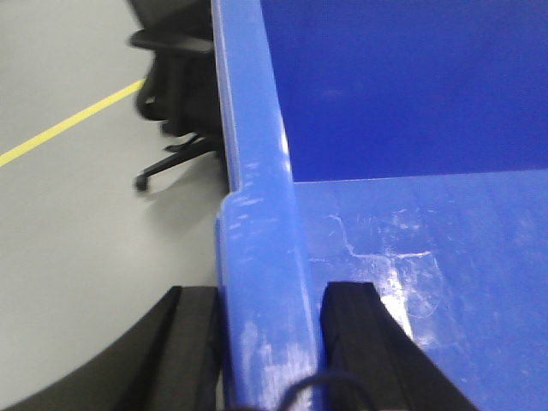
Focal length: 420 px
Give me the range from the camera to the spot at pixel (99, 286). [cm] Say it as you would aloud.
one hundred thirty-five centimetres
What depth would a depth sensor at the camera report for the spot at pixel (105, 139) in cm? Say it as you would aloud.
one hundred seventy-four centimetres
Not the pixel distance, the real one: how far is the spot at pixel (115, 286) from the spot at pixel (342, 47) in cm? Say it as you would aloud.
one hundred thirty centimetres
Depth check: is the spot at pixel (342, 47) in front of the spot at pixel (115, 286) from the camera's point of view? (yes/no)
yes
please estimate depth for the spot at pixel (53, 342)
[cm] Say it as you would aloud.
one hundred twenty-five centimetres
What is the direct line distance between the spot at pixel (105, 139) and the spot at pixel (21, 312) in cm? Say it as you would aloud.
seventy-three centimetres
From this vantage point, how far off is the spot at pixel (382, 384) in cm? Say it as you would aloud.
seven centimetres
